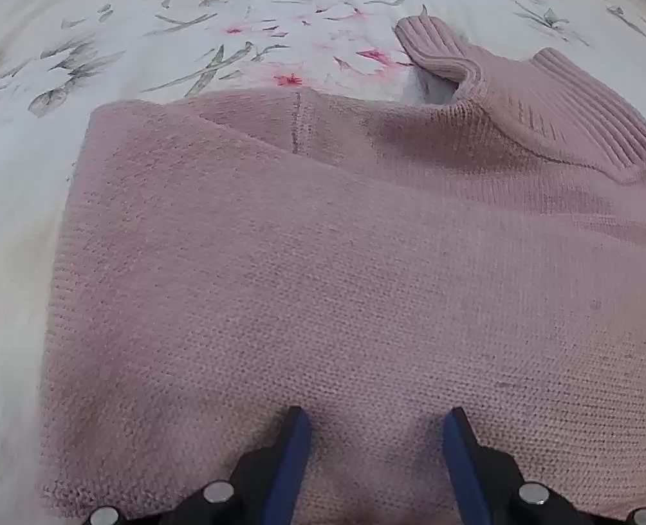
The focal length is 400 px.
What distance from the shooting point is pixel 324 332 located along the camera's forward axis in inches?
4.66

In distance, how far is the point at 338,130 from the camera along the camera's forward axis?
173 mm

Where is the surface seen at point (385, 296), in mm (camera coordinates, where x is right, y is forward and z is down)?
(20, 127, 11)

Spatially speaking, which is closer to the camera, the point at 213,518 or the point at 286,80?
the point at 213,518

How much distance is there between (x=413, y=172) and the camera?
164 mm

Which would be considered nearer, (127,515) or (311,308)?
(127,515)

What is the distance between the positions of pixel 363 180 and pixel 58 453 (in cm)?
14.4

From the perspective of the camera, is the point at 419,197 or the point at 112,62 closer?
the point at 419,197

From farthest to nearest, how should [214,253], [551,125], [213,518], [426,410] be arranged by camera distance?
[551,125], [214,253], [426,410], [213,518]

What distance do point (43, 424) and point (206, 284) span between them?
7.0cm

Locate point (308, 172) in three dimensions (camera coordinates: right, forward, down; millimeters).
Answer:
(-6, 153, -35)

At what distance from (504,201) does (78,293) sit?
172 mm

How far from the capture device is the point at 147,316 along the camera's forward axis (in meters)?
0.11

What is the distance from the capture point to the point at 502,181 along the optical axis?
0.554 ft

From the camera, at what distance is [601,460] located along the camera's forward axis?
3.78 inches

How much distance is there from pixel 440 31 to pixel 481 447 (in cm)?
26.5

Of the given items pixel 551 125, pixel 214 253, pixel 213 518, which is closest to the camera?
pixel 213 518

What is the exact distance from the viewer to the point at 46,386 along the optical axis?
0.10 meters

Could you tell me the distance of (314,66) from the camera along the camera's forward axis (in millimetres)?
208

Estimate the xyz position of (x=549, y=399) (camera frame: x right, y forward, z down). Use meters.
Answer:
(0.075, 0.108, 0.044)

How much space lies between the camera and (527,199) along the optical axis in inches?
6.45

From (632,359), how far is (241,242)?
0.15 meters

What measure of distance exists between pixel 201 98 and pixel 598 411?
0.21 metres
